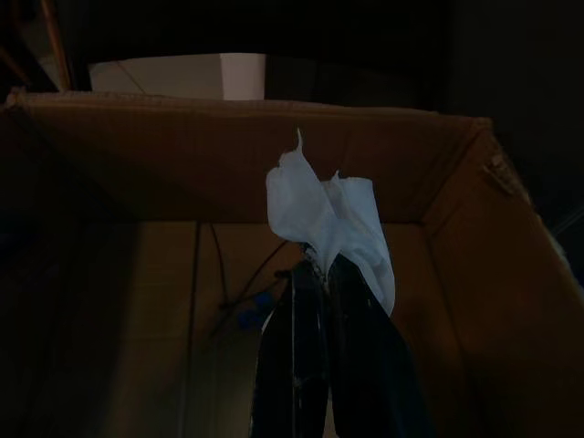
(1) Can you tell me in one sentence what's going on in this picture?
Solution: In a dimly lit scene, a dark gripper holds a crumpled white tissue above an open cardboard box.
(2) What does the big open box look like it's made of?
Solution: Brown cardboard
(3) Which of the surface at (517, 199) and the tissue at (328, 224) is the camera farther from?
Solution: the surface at (517, 199)
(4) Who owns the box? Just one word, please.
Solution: Unknown
